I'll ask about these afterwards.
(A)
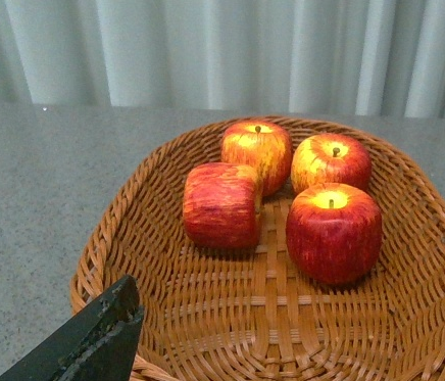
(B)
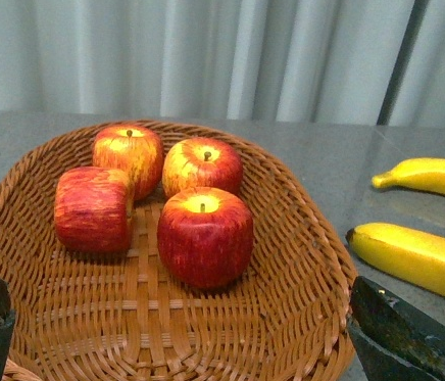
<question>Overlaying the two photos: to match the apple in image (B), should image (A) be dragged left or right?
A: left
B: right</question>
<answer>A</answer>
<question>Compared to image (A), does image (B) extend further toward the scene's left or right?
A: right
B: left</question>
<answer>A</answer>
